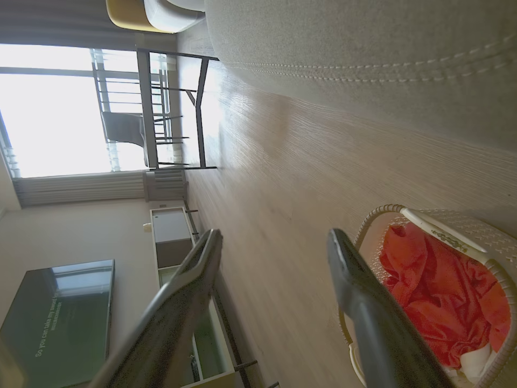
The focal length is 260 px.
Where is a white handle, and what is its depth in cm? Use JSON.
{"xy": [425, 221], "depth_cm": 31.9}
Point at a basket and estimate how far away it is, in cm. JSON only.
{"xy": [511, 260], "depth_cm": 26.9}
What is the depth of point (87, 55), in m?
3.323
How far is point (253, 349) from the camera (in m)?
1.647
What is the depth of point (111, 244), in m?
3.303
